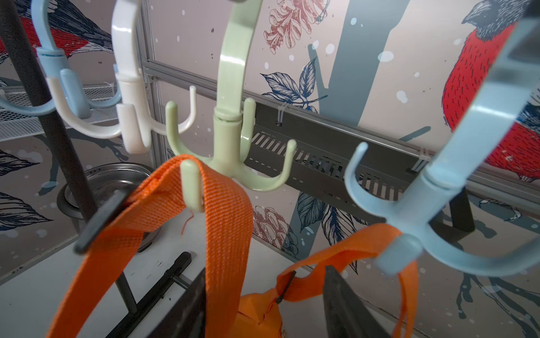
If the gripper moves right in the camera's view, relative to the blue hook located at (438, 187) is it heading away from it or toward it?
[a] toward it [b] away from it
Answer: a
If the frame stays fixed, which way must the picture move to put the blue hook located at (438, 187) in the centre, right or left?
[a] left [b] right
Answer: a
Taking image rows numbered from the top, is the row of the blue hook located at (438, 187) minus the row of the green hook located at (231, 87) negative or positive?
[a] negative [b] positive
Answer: b
